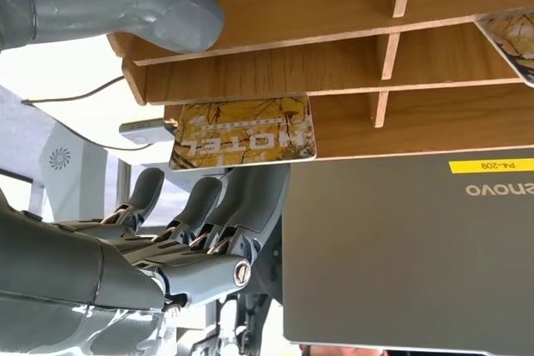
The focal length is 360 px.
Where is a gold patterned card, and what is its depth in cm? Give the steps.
Location: (250, 132)
Endpoints: (175, 137), (313, 128)
Size in pixels = √((313 − 175)² + (137 − 128)²) = 138 px
Real size ≈ 5.5 cm
Depth = focal length × real size / size in pixels = 360 × 5.5 / 138 = 14.3 cm
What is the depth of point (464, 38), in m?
0.144
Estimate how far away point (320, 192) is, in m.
0.319
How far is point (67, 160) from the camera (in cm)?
143.5
